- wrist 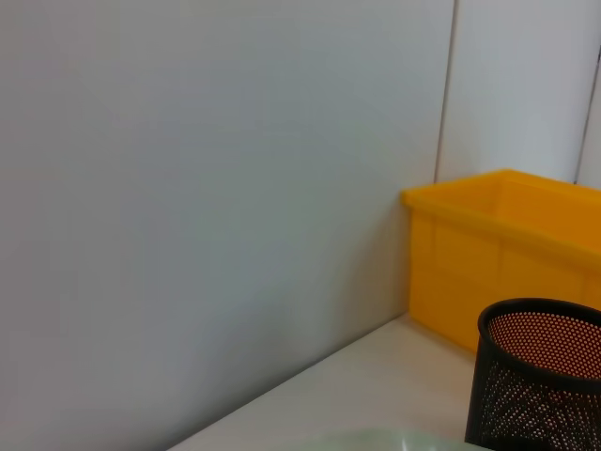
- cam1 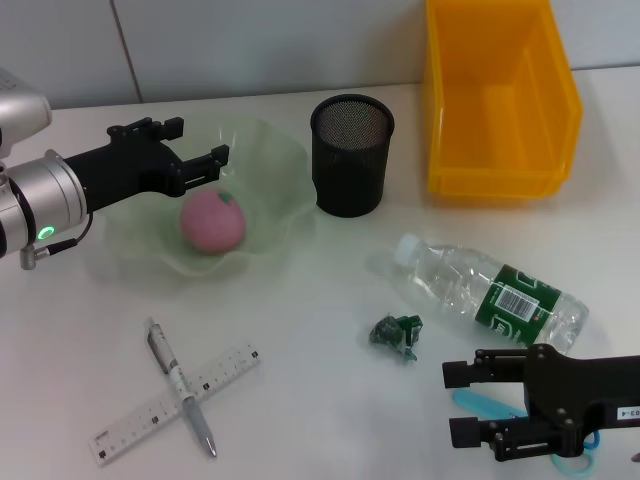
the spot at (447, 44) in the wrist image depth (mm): 465
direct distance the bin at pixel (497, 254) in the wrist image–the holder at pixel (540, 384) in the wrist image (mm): 166
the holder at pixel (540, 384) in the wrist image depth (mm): 264
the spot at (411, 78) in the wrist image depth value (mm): 444
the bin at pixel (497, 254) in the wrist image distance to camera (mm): 417
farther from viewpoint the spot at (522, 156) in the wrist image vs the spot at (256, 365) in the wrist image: spot at (522, 156) in the wrist image
